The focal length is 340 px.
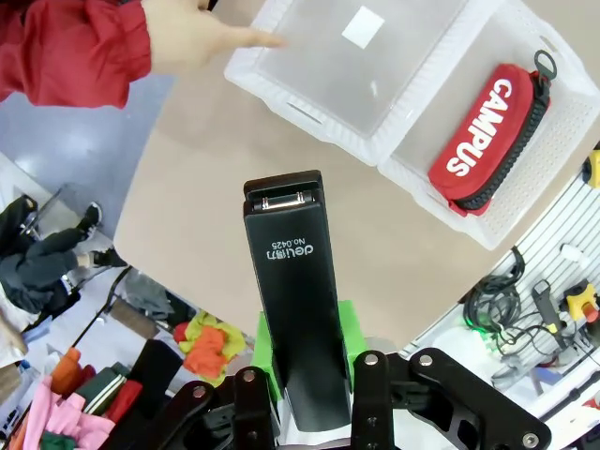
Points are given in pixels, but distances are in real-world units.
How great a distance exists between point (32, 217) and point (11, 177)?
305 millimetres

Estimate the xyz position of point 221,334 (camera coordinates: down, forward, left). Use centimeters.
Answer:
(54.3, 169.5, 40.9)

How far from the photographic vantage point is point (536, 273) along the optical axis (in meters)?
0.671

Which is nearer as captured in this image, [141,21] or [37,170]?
[141,21]

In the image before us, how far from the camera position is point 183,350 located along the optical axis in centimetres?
169.4

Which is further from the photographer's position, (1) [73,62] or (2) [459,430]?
(1) [73,62]

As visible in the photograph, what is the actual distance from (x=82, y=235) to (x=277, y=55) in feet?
5.309

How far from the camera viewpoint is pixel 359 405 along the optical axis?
0.275ft

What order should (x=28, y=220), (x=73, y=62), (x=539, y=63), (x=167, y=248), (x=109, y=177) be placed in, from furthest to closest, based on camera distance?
1. (x=28, y=220)
2. (x=109, y=177)
3. (x=167, y=248)
4. (x=539, y=63)
5. (x=73, y=62)

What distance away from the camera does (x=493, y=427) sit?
2.65 inches

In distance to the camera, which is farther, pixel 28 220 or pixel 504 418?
pixel 28 220

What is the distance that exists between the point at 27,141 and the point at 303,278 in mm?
2099

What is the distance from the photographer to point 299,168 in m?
0.488

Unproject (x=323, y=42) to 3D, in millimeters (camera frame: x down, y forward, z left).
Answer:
(-244, 397, -31)

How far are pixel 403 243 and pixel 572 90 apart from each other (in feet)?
1.220

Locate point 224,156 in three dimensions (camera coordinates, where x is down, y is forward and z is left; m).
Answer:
(-0.110, 0.492, 0.112)

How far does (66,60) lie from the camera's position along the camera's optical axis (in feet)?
0.635

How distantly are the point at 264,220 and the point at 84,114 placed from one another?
1.687 meters

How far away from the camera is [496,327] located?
69.4cm

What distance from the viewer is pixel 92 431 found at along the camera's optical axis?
0.991 meters

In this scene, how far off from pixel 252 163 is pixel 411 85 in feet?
0.820

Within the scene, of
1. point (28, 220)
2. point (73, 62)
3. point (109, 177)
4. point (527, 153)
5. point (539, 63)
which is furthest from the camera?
point (28, 220)

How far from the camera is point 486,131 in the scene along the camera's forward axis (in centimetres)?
38.5
